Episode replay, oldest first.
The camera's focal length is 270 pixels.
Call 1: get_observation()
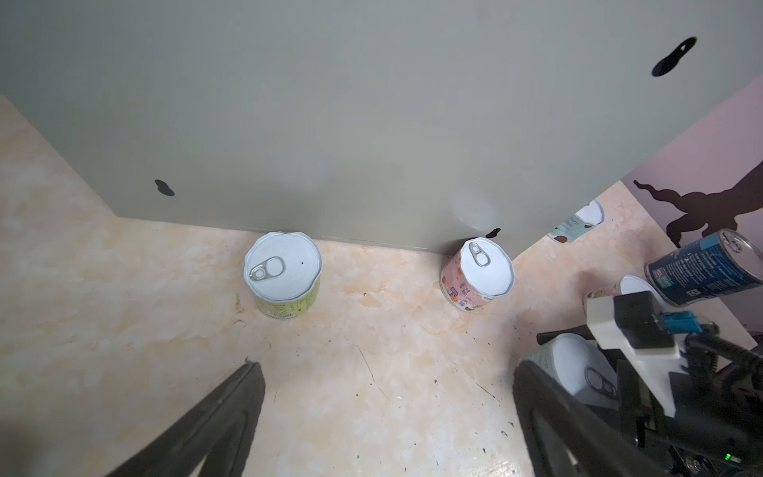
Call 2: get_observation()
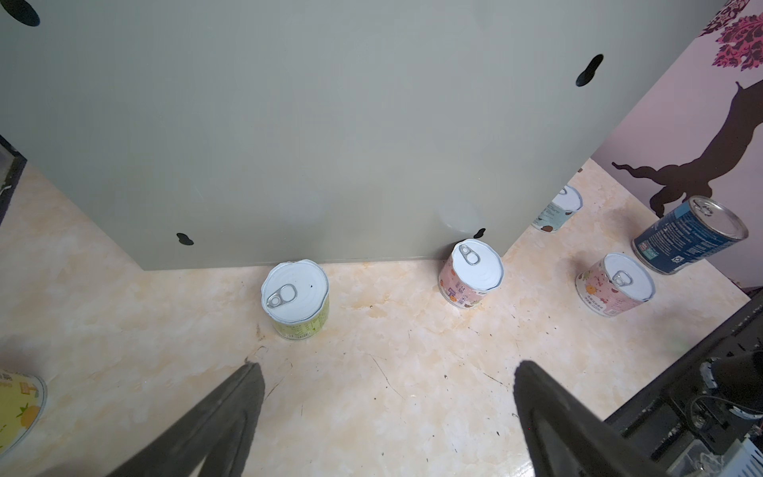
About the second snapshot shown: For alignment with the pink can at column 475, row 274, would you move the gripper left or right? right
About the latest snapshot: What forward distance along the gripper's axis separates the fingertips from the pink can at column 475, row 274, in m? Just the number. 0.229
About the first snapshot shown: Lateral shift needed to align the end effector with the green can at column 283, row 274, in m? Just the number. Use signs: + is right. -0.100
